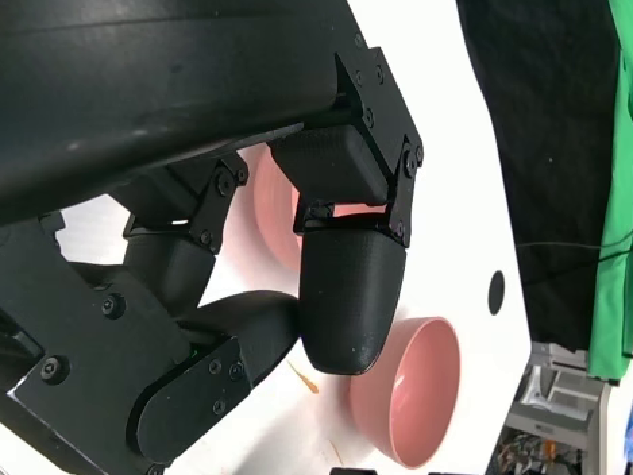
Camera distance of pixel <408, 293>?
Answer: ~0.491 metres
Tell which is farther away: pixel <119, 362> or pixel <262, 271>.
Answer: Pixel <262, 271>
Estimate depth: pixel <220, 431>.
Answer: ~0.324 metres
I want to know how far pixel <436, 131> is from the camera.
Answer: ~0.508 metres
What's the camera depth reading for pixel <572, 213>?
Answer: ~0.844 metres
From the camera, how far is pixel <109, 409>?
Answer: ~0.086 metres
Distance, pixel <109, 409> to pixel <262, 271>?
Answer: ~0.256 metres
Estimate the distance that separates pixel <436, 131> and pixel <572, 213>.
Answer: ~0.455 metres
